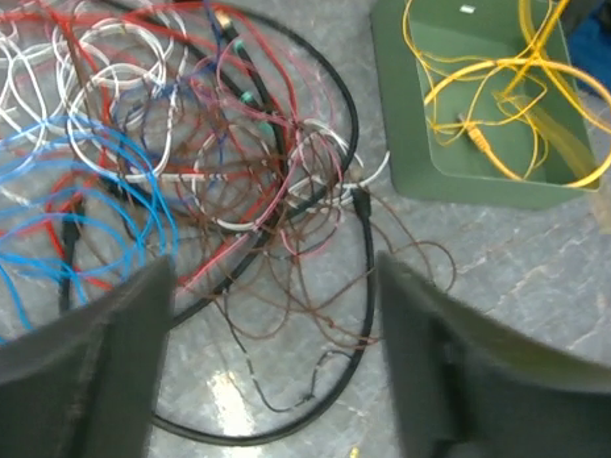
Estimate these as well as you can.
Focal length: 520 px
### Depth reading at pixel <565, 66>?
19.4 in.

### Depth reading at pixel <77, 432>?
3.1 in.

### Depth reading at pixel <391, 5>?
17.9 in.

### Depth reading at pixel <289, 300>?
14.7 in.

### Depth reading at pixel <206, 107>?
15.5 in.

### Depth reading at pixel <128, 75>?
14.9 in.

### How much distance separates the camera from pixel <609, 179>?
22.2 in.

